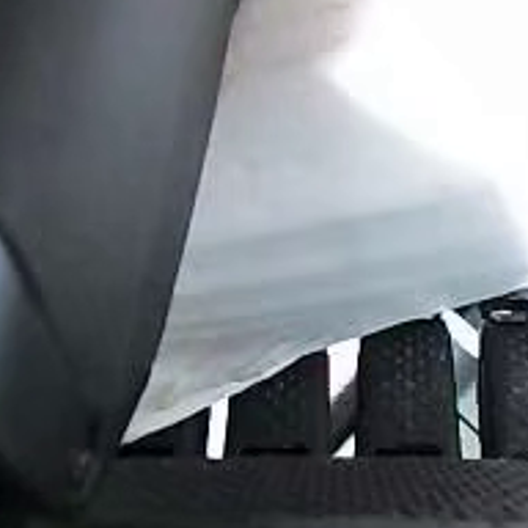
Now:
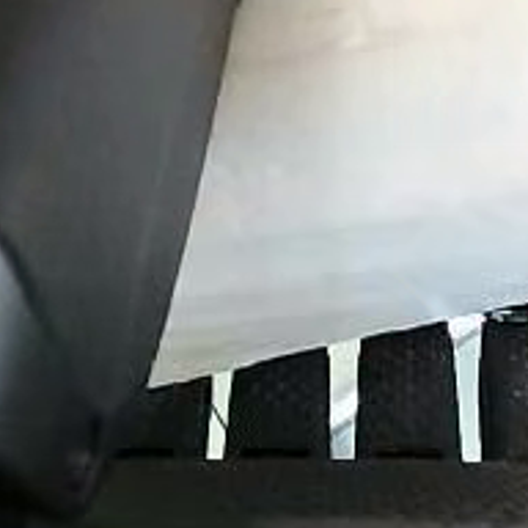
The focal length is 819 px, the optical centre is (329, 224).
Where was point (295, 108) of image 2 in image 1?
moved
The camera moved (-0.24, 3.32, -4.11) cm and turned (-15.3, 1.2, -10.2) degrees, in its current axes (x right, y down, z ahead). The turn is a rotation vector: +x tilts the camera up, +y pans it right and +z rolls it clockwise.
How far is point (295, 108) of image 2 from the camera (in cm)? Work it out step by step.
Match in image 1: it moved, so can't triangulate
Estimated depth ≈ 8.4 cm
